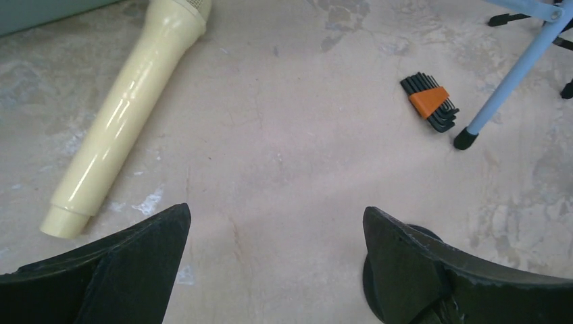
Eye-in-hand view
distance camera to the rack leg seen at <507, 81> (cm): 28.4
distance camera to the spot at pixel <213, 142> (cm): 27.4
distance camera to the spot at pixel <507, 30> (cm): 41.6
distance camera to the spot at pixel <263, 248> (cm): 27.5
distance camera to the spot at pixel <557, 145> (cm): 41.5
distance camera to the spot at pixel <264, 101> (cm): 29.4
